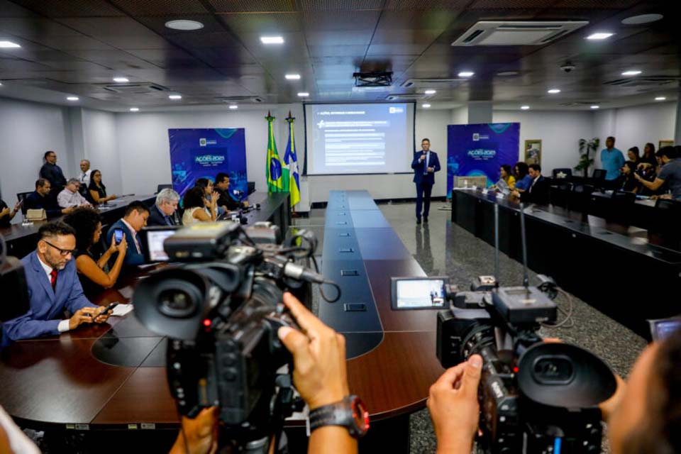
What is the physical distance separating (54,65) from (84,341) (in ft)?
14.9

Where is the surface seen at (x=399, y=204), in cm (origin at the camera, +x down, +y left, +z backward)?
(-59, -155, -1202)

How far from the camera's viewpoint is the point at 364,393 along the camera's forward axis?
1642 mm

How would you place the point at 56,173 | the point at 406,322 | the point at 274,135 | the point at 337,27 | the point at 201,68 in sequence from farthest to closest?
the point at 274,135 > the point at 56,173 > the point at 201,68 > the point at 337,27 > the point at 406,322

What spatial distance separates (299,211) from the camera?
1070 centimetres

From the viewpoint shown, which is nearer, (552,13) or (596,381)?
(596,381)

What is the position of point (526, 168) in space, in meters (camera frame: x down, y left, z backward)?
(-0.97, -3.09, -7.54)

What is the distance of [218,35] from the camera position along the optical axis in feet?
13.1

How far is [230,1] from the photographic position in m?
3.06

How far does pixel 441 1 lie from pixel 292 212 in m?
7.42

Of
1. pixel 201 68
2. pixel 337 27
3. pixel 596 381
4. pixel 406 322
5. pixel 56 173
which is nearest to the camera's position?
pixel 596 381

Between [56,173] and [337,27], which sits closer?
[337,27]

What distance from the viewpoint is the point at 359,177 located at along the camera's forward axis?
12.3 m

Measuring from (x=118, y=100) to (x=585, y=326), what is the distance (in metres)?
9.07

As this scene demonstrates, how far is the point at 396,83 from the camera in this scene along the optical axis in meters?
7.25

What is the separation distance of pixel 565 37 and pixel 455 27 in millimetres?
1238

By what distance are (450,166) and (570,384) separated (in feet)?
33.2

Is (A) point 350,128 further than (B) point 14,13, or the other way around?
(A) point 350,128

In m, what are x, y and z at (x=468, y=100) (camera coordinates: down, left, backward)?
(-2.93, -2.96, -10.48)

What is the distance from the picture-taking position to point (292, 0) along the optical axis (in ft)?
10.1

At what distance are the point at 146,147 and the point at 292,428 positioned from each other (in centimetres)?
1207

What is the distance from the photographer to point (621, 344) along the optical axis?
352 cm

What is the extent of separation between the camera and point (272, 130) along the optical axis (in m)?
9.88
